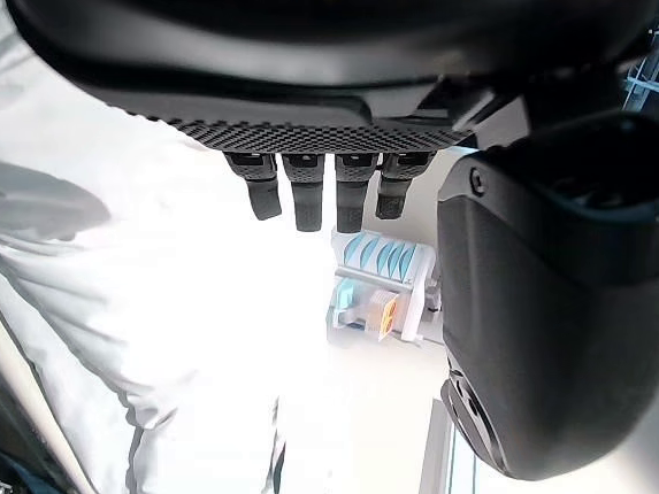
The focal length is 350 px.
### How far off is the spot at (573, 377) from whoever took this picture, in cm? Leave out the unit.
4.9

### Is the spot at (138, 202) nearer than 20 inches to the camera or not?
yes

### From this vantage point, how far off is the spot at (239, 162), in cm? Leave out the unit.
11.8

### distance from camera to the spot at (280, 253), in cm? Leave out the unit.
62.9

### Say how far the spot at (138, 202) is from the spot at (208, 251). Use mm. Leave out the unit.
135

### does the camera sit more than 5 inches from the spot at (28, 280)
yes

